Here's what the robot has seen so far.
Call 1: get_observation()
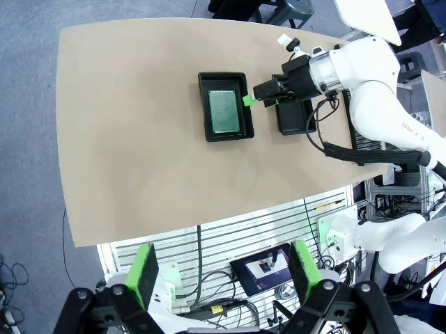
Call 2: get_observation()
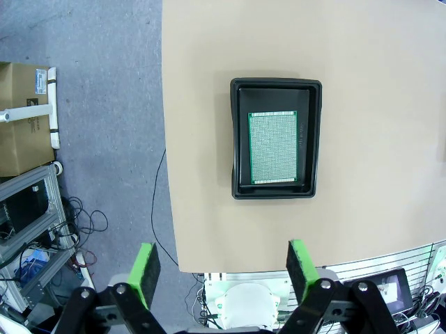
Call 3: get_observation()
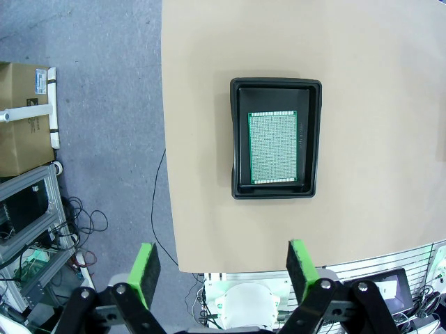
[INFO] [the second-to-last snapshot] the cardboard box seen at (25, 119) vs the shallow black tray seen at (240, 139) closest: The shallow black tray
